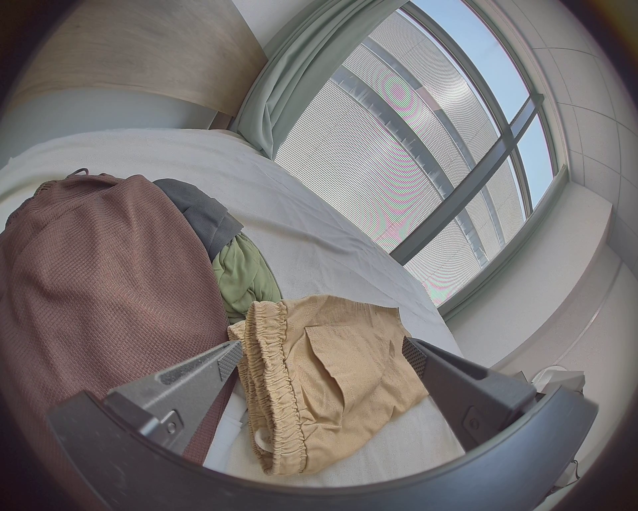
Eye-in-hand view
Find the real distance, not the image one, between point 353,271 and point 340,234. [centimeters] Tell me briefly. -> Straight line: 24.6 cm.
How far are point 246,393 and point 428,248 from each other? [centimeters] Tell me briefly. -> About 161.4 cm apart.
How much distance separates the camera from point 428,248? [centimeters] Tell me briefly. -> 135.6 cm, roughly.
Depth to point 292,374, please. [centimeters] Answer in a sentence. -> Its depth is about 13.8 cm.
I'd like the distance from the camera to point 353,271. [centimeters] Tell me briefly. -> 52.2 cm from the camera.
